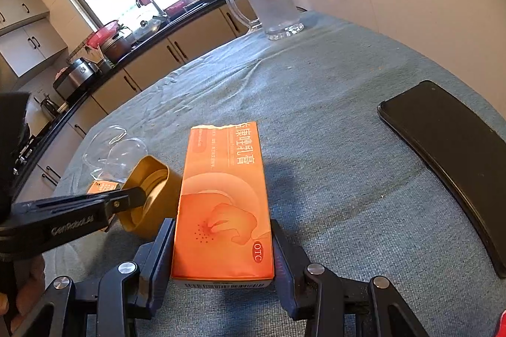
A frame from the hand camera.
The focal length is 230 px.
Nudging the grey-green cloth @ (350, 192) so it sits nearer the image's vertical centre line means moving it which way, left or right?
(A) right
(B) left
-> B
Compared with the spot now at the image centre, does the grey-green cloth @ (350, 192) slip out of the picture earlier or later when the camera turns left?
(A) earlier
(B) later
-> A
